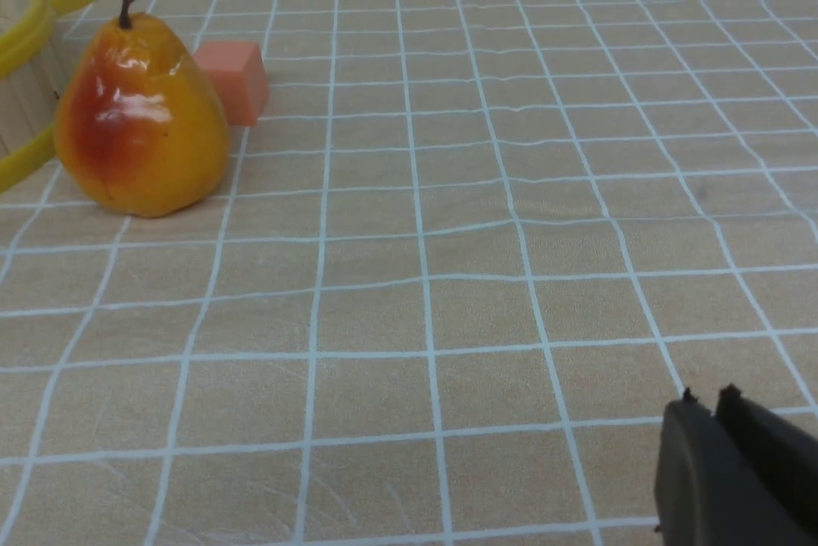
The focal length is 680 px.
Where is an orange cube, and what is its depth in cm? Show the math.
Location: (229, 59)
Edge pixels: (220, 40), (260, 114)
Size in pixels = √((260 − 220)² + (114 − 40)²) = 84 px
Physical size ≈ 4.9 cm
Distance = focal length × physical size ÷ size in pixels = 680 × 4.9 ÷ 84 = 39.7 cm
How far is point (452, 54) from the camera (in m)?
0.487
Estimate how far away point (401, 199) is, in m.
0.362
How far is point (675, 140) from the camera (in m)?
0.404
